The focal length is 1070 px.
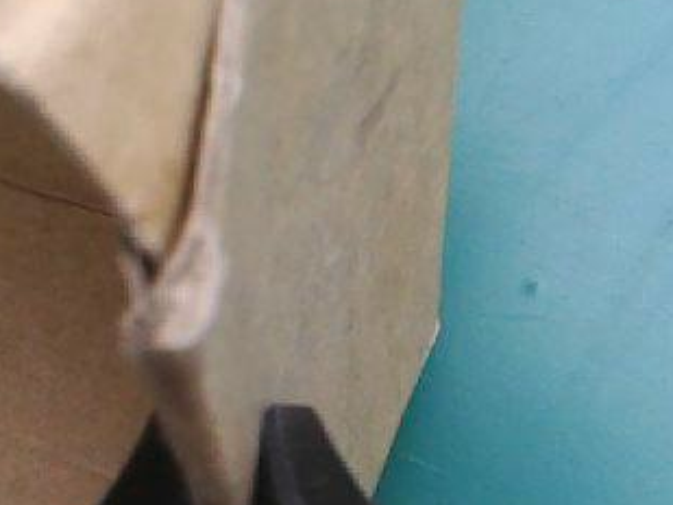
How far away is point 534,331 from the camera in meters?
0.288

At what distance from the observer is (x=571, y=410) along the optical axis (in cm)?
28.4

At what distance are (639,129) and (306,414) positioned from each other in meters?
0.198

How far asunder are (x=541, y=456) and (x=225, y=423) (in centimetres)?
20.0

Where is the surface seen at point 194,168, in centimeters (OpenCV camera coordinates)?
(-1.1, -0.7, 8.5)

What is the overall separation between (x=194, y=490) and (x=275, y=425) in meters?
0.018

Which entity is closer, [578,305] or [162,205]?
[162,205]

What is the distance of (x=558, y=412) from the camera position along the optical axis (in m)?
0.285

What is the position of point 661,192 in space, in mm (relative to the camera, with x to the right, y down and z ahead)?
(83, -16, 288)

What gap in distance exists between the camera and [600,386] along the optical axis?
28.4 centimetres

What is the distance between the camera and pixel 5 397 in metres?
0.218

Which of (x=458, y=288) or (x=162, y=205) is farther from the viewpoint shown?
(x=458, y=288)

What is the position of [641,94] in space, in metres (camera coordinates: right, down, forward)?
(0.079, -0.042, 0.292)

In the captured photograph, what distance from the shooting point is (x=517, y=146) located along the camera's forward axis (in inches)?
11.62

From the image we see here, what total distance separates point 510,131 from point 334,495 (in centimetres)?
21.0

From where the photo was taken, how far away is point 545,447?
28.4 centimetres

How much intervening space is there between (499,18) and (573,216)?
0.058 metres

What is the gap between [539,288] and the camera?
0.949ft

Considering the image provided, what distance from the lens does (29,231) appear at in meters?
0.226
